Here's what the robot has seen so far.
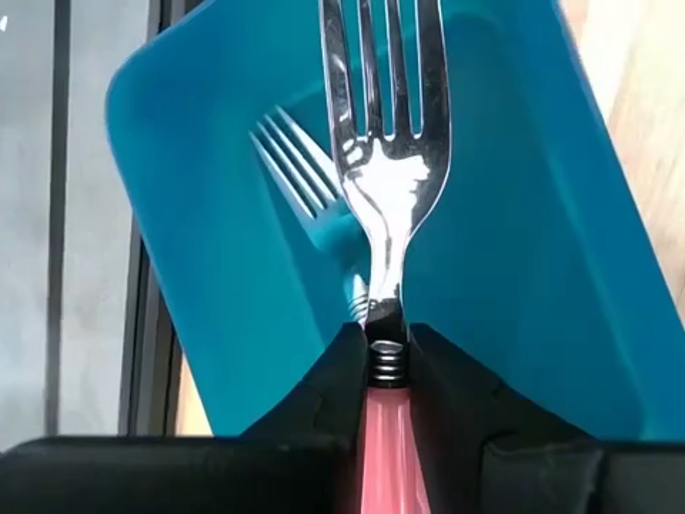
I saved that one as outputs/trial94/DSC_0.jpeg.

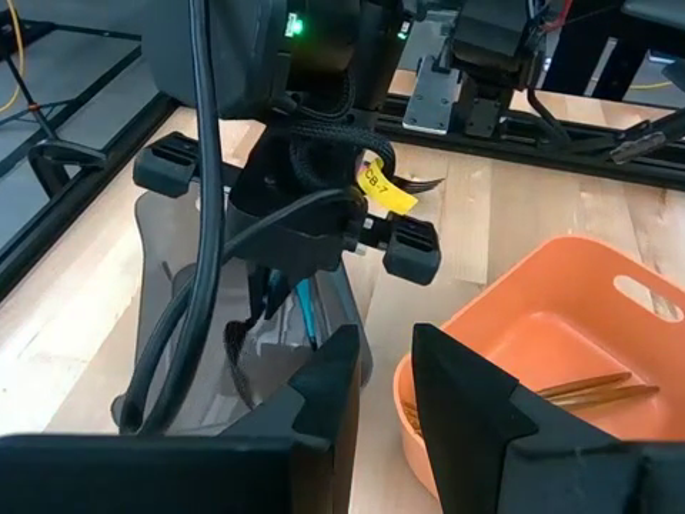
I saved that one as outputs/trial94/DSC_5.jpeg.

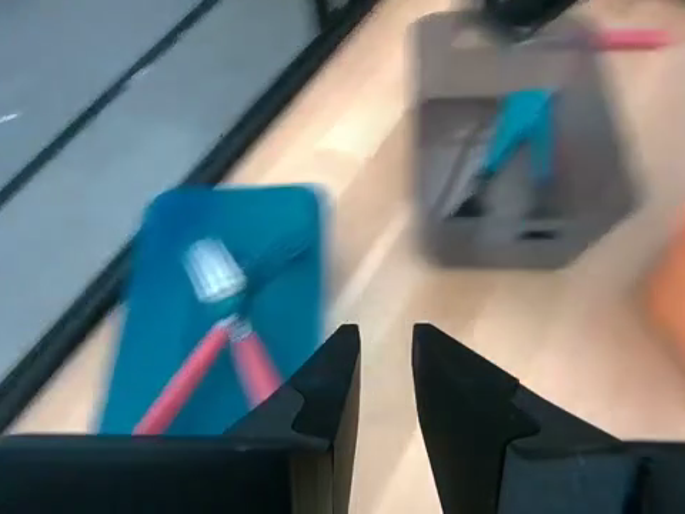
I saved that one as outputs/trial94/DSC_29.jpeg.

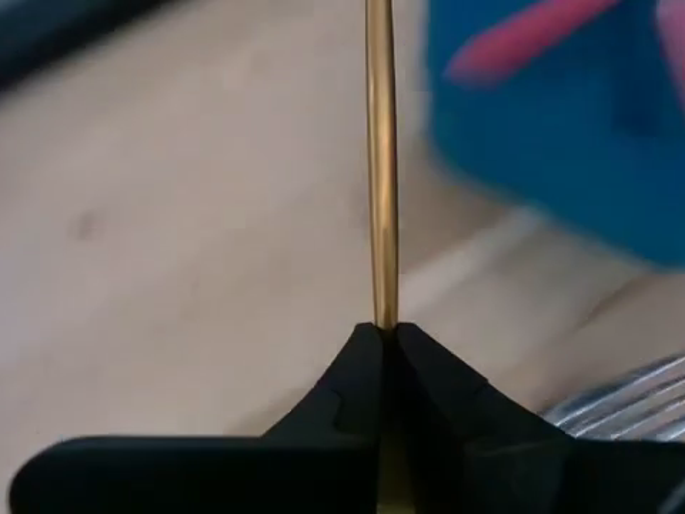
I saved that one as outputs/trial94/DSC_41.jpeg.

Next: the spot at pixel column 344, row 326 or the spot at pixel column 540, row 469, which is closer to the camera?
spot at pixel column 540, row 469
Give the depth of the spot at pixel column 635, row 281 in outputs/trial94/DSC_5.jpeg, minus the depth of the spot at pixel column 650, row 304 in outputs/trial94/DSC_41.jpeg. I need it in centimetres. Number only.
15.7
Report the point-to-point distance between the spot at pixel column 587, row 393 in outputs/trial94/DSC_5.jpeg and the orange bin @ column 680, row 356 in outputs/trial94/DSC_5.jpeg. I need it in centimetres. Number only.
6.5
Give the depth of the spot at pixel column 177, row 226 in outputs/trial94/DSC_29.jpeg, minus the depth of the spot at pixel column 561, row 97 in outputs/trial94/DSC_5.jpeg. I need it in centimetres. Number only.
-28.3
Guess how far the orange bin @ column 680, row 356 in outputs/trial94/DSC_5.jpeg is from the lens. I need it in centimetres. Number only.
31.0
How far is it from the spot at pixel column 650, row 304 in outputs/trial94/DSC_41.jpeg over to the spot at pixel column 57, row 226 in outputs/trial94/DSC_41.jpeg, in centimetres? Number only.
21.8
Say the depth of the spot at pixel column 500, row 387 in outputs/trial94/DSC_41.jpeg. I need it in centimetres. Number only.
15.7
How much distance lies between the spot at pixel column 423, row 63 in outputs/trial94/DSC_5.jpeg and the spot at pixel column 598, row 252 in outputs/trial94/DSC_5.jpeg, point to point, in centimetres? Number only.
39.0
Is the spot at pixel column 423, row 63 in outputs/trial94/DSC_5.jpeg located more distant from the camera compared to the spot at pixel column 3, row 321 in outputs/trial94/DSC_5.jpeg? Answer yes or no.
yes
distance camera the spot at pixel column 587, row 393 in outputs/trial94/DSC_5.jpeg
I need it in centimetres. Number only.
31.9
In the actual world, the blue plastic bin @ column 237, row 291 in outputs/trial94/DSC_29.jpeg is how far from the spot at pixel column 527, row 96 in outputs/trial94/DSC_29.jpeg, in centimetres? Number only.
30.2
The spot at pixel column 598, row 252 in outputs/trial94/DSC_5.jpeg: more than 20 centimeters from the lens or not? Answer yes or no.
yes
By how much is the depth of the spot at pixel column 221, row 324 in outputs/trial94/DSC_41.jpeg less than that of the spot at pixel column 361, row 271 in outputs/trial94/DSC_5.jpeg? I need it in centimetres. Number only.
23.9
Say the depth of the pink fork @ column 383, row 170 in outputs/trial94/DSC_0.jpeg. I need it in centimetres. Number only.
9.8
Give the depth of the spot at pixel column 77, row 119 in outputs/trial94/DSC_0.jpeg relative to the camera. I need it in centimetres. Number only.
138.8
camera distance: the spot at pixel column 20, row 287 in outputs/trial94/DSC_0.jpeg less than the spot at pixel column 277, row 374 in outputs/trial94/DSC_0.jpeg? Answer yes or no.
no
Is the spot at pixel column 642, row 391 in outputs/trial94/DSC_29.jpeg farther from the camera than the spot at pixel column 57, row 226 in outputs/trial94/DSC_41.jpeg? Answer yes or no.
yes
